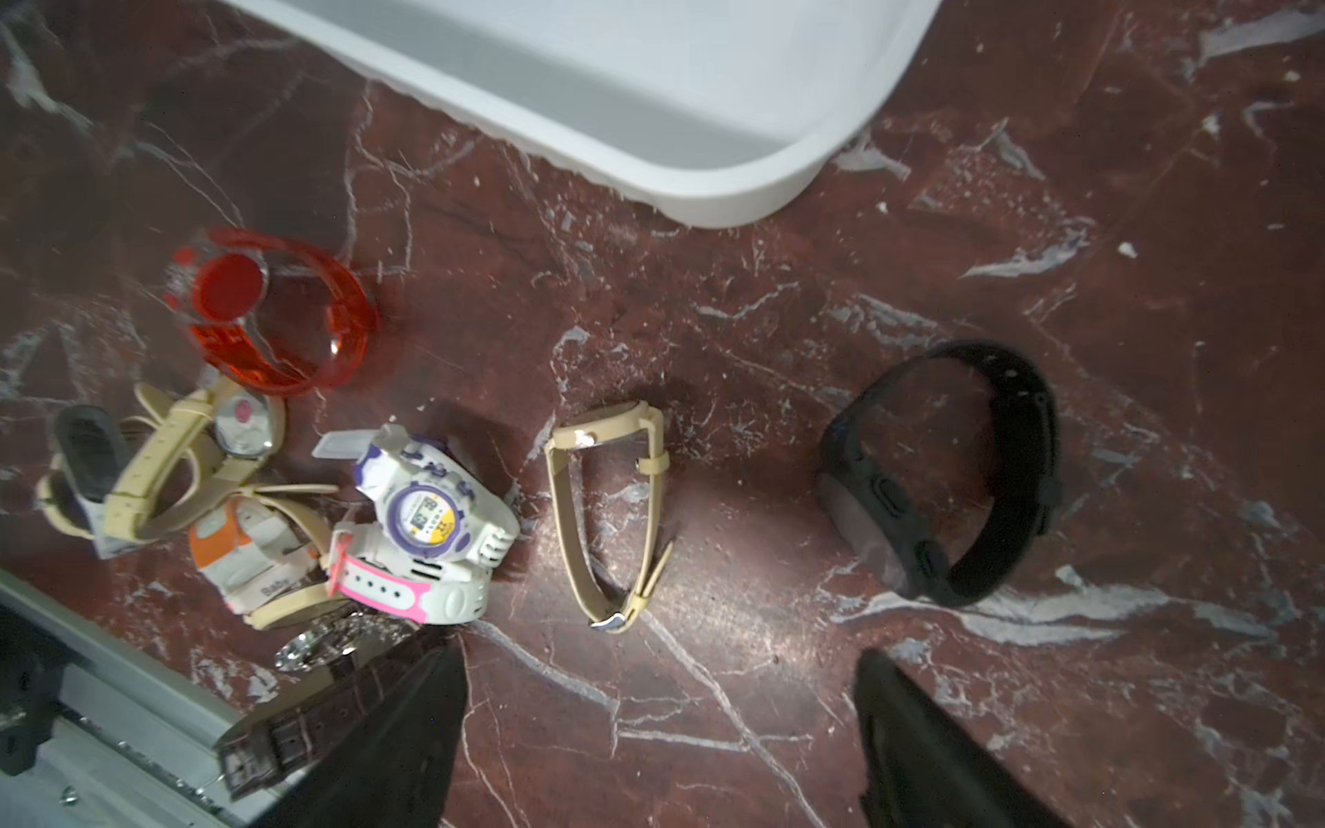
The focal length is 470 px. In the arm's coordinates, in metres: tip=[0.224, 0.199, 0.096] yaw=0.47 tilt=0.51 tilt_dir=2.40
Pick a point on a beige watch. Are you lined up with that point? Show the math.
Beige watch: pixel (246, 418)
Going straight down, the gripper lands at: (695, 550)
Gap right in the picture ~ -0.210 m
Gap up in the picture ~ 0.046 m
Picture right, in the arm's axes = (cos(yaw), sin(yaw)) = (cos(0.47), sin(0.47)) = (0.892, 0.453)
Picture up, in the arm's axes = (-sin(yaw), cos(yaw)) = (-0.453, 0.892)
Move = gap right * picture right + gap up * picture up = -0.210 * (0.892, 0.453) + 0.046 * (-0.453, 0.892) = (-0.208, -0.054) m
New position = tip + move = (0.224, 0.199) + (-0.208, -0.054) = (0.016, 0.145) m
Length of the move = sqrt((-0.208)**2 + (-0.054)**2) = 0.215 m
Lined up (within 0.02 m)? 0.215 >= 0.02, so no
